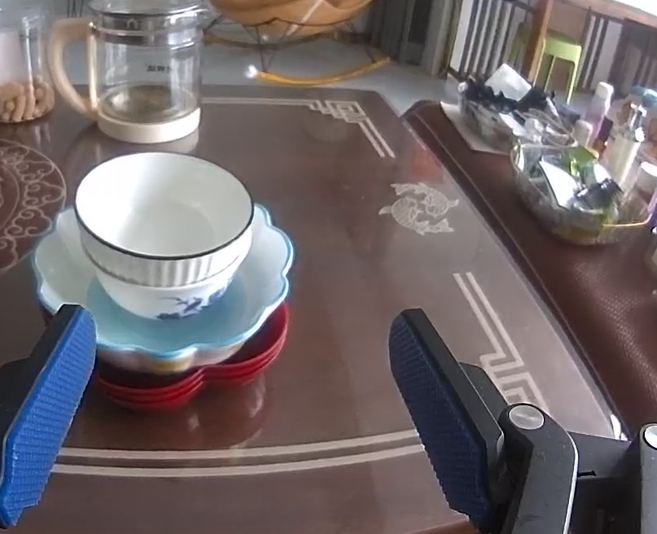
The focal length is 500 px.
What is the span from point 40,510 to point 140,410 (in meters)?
0.103

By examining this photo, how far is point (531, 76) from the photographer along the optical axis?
1.856 metres

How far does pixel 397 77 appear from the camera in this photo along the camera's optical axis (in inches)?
94.04

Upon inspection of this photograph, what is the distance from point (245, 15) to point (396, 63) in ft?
3.191

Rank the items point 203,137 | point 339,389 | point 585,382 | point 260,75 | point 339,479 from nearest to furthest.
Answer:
point 339,479, point 339,389, point 585,382, point 203,137, point 260,75

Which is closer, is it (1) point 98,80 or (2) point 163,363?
(2) point 163,363

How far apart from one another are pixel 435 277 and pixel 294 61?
208.0cm

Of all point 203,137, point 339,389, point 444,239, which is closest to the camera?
point 339,389

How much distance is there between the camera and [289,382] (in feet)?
1.222

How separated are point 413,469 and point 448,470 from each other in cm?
25.5

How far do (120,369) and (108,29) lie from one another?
0.432m

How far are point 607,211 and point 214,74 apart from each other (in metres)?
1.711

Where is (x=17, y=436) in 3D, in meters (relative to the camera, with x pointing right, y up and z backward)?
(-0.054, -0.034, -0.076)

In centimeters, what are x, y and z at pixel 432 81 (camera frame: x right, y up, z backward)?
(56.1, 92.2, -242.3)

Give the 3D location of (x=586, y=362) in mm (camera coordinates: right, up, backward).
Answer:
(309, -123, -537)

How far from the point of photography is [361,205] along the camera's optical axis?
0.568 m

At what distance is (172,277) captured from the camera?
27.3 centimetres

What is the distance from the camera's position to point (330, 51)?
98.51 inches

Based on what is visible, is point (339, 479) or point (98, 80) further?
point (98, 80)

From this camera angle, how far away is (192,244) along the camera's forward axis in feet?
1.074

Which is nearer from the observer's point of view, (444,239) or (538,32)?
(444,239)

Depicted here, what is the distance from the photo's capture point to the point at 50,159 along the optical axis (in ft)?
1.758

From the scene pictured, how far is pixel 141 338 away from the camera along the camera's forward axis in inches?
11.78
